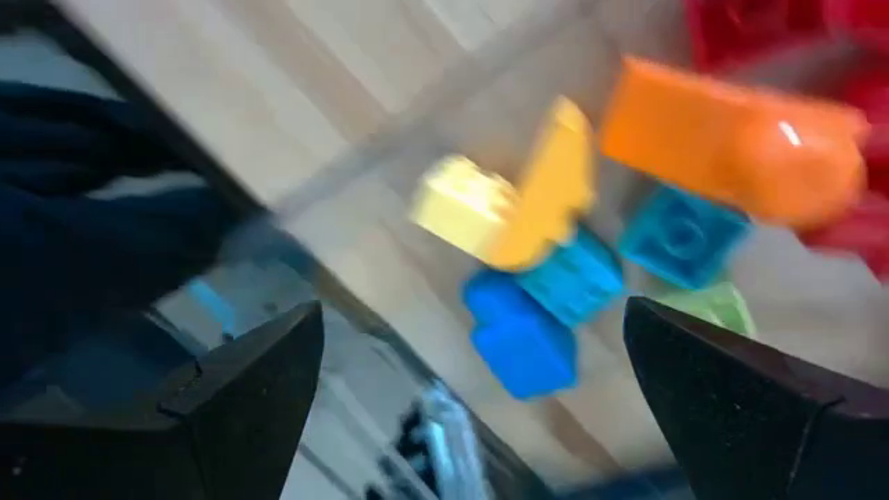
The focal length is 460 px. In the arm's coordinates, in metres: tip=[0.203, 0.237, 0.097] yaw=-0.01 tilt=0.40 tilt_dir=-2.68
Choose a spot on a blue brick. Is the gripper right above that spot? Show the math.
Blue brick: pixel (684, 235)
Where the gripper would land: (540, 209)
Error right in the picture ≈ 0.049 m
Error up in the picture ≈ -0.006 m
Picture right, in the arm's axes = (cos(yaw), sin(yaw)) = (cos(-0.01), sin(-0.01)) = (1.000, -0.010)
Picture up, in the arm's axes = (-sin(yaw), cos(yaw)) = (0.010, 1.000)
Move = error right * picture right + error up * picture up = 0.049 * (1.000, -0.010) + (-0.006) * (0.010, 1.000) = (0.049, -0.006) m
New position = tip + move = (0.203, 0.237) + (0.049, -0.006) = (0.252, 0.231) m
Length of the move = sqrt(0.049^2 + (-0.006)^2) = 0.049 m
Lined up (within 0.02 m)? 0.049 >= 0.02, so no
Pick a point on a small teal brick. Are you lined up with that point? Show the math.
Small teal brick: pixel (575, 282)
Where the gripper would land: (540, 209)
Error right in the picture ≈ 0.016 m
Error up in the picture ≈ -0.033 m
Picture right, in the arm's axes = (cos(yaw), sin(yaw)) = (cos(-0.01), sin(-0.01)) = (1.000, -0.010)
Picture up, in the arm's axes = (-sin(yaw), cos(yaw)) = (0.010, 1.000)
Move = error right * picture right + error up * picture up = 0.016 * (1.000, -0.010) + (-0.033) * (0.010, 1.000) = (0.016, -0.033) m
New position = tip + move = (0.203, 0.237) + (0.016, -0.033) = (0.219, 0.204) m
Length of the move = sqrt(0.016^2 + (-0.033)^2) = 0.037 m
Lined up (within 0.02 m)? 0.037 >= 0.02, so no
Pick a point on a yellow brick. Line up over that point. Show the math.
Yellow brick: pixel (464, 202)
Where the gripper would land: (540, 209)
Error right in the picture ≈ -0.029 m
Error up in the picture ≈ -0.003 m
Picture right, in the arm's axes = (cos(yaw), sin(yaw)) = (cos(-0.01), sin(-0.01)) = (1.000, -0.010)
Picture up, in the arm's axes = (-sin(yaw), cos(yaw)) = (0.010, 1.000)
Move = error right * picture right + error up * picture up = -0.029 * (1.000, -0.010) + (-0.003) * (0.010, 1.000) = (-0.029, -0.003) m
New position = tip + move = (0.203, 0.237) + (-0.029, -0.003) = (0.174, 0.234) m
Length of the move = sqrt((-0.029)^2 + (-0.003)^2) = 0.029 m
Lined up before the move (within 0.02 m)? 0.029 >= 0.02, so no
